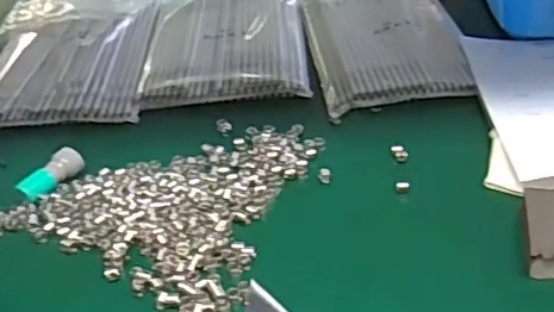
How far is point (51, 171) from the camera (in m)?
0.583
